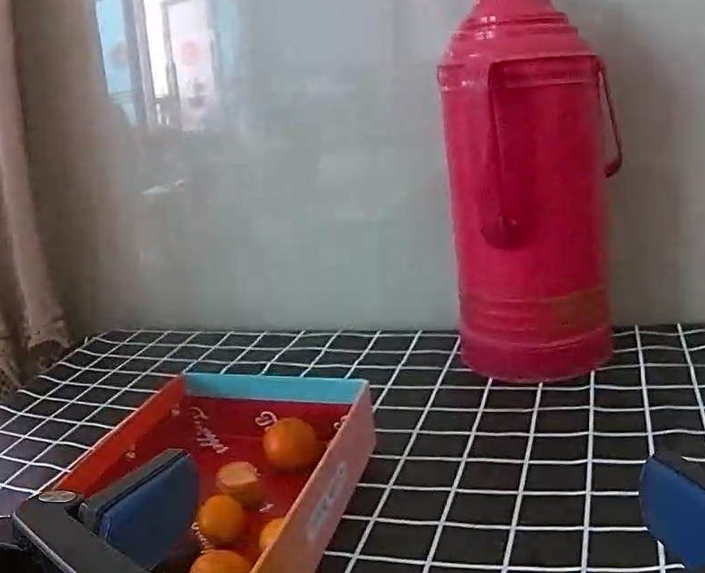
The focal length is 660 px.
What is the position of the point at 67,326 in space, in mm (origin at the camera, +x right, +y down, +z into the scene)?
(-420, 57, 928)

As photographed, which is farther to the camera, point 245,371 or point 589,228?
point 245,371

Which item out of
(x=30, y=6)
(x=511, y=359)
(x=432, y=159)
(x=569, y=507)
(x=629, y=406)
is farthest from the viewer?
(x=30, y=6)

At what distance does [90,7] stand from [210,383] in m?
0.555

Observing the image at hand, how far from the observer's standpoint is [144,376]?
0.699 m

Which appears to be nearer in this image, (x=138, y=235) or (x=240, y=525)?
(x=240, y=525)

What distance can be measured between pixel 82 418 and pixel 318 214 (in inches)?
13.41

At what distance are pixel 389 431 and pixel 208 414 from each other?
152mm

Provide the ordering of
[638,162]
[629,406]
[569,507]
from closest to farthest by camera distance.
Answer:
[569,507] → [629,406] → [638,162]

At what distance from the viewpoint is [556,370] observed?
57.0cm

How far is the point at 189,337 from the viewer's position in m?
0.798

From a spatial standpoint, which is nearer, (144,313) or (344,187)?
(344,187)

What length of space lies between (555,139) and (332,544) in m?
0.351

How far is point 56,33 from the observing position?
81.0cm

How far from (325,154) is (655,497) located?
659mm

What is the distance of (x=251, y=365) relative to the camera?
0.695m

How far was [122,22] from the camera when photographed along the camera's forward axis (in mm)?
774

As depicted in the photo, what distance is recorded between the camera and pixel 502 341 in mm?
582

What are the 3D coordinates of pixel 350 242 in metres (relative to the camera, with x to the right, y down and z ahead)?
(-0.003, -0.049, 0.754)

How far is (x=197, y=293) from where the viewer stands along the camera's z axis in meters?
0.840

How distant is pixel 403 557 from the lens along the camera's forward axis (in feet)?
1.257

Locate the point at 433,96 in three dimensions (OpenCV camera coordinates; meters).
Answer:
(0.083, -0.198, 0.680)

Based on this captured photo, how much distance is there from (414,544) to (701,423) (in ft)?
0.811
